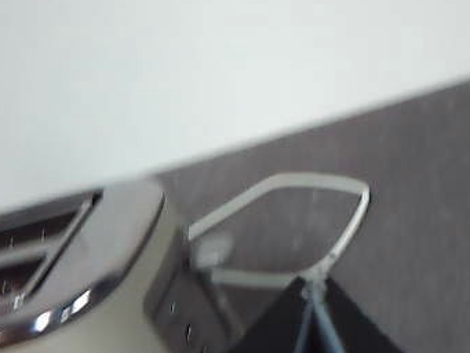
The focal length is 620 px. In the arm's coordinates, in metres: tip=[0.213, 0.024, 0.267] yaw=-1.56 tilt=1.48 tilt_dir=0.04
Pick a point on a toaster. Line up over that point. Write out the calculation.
Toaster: pixel (25, 309)
Where the gripper would land: below the image
Offset right in the image ≈ -0.183 m
Offset up in the image ≈ 0.144 m
Image right, in the arm's axes = (cos(yaw), sin(yaw)) = (cos(-1.56), sin(-1.56)) = (0.011, -1.000)
Image up, in the arm's axes = (-sin(yaw), cos(yaw)) = (1.000, 0.011)
Move = offset right × image right + offset up × image up = -0.183 × (0.011, -1.000) + 0.144 × (1.000, 0.011) = (0.142, 0.185) m
Goal = tip + move = (0.213, 0.024) + (0.142, 0.185) = (0.355, 0.209) m
Length of the move = √(0.142² + 0.185²) = 0.233 m
Lined up before the move (within 0.02 m)? 0.233 ≥ 0.02, so no
